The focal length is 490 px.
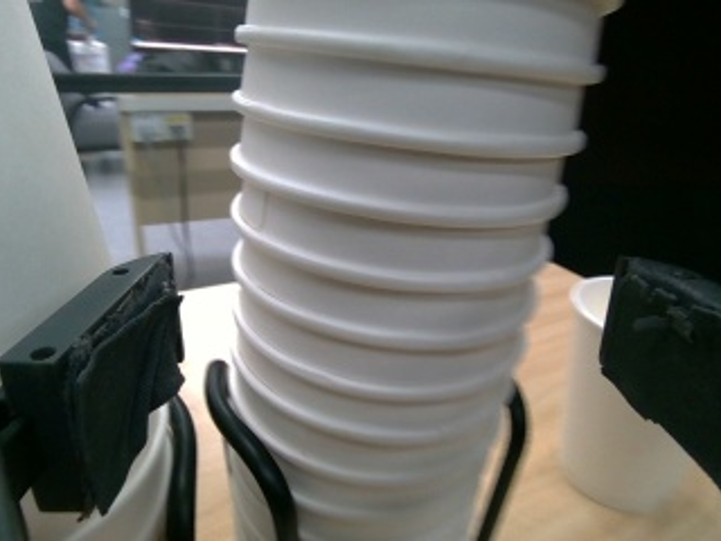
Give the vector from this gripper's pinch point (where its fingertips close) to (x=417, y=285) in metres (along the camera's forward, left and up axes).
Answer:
(-0.011, -0.007, 0.004)

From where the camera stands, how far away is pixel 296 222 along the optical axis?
0.348ft

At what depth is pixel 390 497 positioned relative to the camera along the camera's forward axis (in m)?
0.127

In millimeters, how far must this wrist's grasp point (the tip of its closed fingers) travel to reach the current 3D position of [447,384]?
25

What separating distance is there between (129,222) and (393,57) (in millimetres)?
2610

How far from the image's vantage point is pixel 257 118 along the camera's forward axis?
106mm

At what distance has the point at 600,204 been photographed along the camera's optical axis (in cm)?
128.7

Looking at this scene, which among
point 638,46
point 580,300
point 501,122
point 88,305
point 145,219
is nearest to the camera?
point 88,305

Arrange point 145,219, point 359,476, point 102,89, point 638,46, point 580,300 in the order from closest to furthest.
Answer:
point 359,476 < point 580,300 < point 102,89 < point 638,46 < point 145,219

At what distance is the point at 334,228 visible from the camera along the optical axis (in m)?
0.103

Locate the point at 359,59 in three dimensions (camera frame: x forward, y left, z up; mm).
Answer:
(90, 0, 39)

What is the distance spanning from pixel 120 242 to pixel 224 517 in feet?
7.219

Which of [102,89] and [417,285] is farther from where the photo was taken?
[102,89]

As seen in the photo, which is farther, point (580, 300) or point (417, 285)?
point (580, 300)

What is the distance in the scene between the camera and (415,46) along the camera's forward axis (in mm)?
85

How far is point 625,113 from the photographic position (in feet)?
3.922

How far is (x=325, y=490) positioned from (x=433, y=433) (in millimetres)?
33

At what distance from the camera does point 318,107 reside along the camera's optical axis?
3.77 inches

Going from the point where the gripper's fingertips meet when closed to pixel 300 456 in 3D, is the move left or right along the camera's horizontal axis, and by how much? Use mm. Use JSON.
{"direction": "left", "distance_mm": 21}

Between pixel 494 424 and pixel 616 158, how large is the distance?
1286 mm

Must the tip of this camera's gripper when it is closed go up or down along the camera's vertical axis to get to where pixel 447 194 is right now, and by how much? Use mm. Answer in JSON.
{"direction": "up", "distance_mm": 22}

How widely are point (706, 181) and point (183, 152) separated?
1.350m

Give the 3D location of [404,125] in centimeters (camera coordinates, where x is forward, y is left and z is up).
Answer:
(9.2, -0.8, 2.7)

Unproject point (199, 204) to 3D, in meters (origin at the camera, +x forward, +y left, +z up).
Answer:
(1.564, 0.522, 0.215)

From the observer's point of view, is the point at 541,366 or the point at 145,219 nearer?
the point at 541,366

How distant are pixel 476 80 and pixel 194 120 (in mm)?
1529

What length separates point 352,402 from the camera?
116 mm
